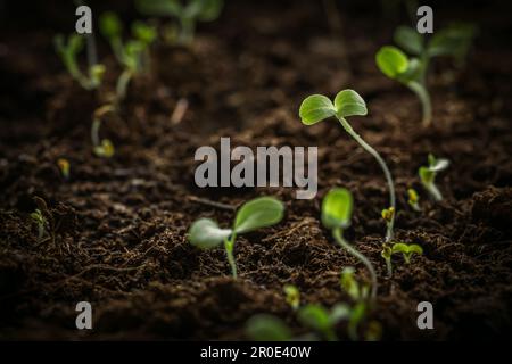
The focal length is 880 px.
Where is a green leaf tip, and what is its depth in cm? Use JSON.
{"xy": [258, 214], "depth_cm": 24.9}
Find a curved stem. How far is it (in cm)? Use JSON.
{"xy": [384, 168], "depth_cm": 28.8}
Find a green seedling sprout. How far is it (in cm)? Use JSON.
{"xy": [341, 113], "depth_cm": 27.1}
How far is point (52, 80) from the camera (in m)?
0.384
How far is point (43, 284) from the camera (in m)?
0.259
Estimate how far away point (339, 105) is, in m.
0.270
